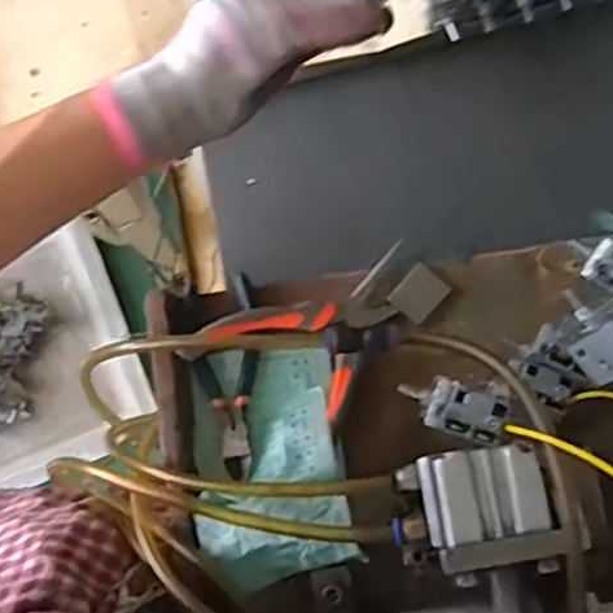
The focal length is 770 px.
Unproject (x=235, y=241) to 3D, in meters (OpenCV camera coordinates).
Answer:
(-0.046, -0.042, 0.522)

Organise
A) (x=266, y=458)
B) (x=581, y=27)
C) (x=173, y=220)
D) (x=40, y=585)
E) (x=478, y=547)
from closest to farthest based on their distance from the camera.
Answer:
(x=478, y=547), (x=40, y=585), (x=266, y=458), (x=581, y=27), (x=173, y=220)

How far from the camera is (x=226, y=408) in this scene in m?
0.469

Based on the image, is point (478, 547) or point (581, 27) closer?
point (478, 547)

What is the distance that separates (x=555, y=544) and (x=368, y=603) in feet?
0.379

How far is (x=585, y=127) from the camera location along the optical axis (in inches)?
20.89

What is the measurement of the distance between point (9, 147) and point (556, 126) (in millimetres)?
349

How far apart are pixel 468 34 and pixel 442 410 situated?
274mm

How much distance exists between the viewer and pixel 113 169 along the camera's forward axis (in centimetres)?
41.0

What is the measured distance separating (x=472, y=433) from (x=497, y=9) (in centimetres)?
29.4

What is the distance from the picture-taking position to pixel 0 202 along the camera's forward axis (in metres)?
0.385

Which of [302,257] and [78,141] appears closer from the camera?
[78,141]

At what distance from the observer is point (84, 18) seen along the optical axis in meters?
0.551

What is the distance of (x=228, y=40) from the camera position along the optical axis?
389mm

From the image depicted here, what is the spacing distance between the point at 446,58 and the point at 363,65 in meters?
0.055

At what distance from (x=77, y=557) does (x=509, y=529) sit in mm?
236

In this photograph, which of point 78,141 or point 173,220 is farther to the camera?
point 173,220

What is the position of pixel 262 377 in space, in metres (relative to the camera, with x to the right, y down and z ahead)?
(-0.027, 0.044, 0.478)

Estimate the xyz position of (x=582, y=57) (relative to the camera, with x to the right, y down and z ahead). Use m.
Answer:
(0.188, -0.169, 0.521)

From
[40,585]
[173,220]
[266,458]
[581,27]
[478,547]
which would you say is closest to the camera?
[478,547]

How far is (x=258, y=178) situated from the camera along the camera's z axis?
20.50 inches

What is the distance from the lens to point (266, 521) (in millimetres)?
409

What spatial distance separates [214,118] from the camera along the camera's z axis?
40.9cm
